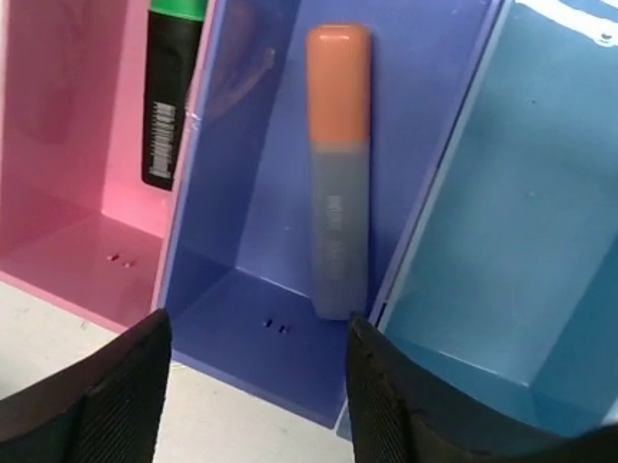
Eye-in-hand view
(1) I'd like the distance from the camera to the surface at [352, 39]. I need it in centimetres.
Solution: 20.6 cm
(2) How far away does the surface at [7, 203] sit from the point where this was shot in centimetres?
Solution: 20.7 cm
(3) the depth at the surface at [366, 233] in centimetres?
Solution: 22.7 cm
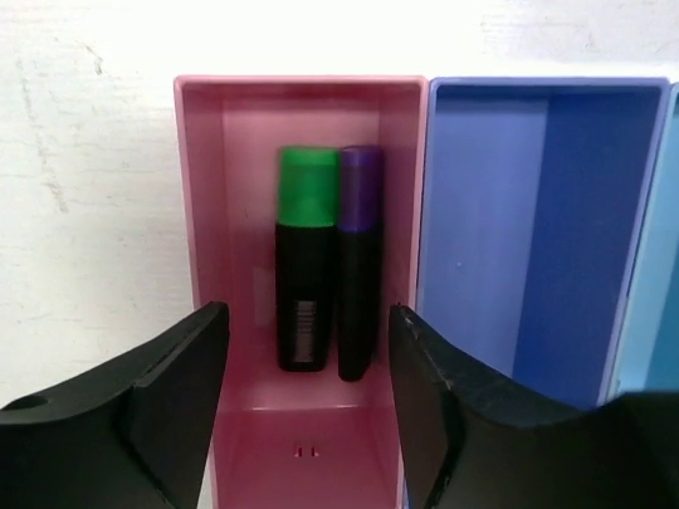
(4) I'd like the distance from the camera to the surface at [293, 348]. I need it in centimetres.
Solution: 22.5 cm
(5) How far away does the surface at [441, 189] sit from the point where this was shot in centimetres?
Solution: 22.5 cm
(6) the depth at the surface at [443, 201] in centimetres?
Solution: 22.7 cm
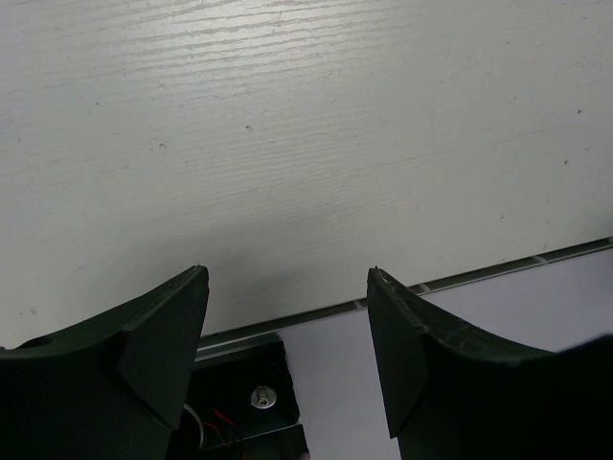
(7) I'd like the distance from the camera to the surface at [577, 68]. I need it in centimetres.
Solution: 25.2 cm
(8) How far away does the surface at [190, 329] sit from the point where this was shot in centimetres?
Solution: 12.6 cm
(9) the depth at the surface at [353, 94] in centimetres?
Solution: 23.6 cm
